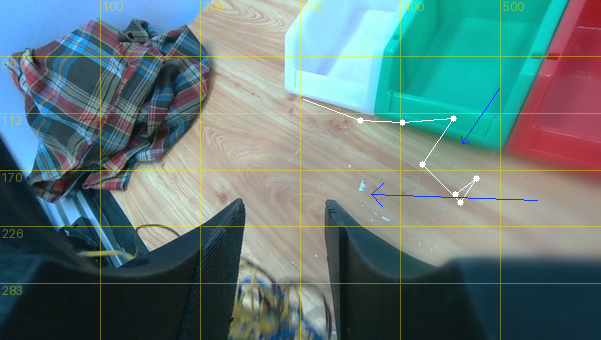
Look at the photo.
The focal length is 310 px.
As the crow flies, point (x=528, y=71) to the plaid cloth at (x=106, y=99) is 48 cm.
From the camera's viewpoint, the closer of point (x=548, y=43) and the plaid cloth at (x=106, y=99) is point (x=548, y=43).
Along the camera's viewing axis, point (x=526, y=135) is 24 cm out.
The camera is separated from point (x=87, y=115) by 42 cm.
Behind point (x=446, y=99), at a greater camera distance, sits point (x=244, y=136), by 9 cm.
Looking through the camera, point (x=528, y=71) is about 23 cm away.
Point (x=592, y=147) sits 22 cm from the camera.
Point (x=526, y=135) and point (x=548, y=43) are 7 cm apart.
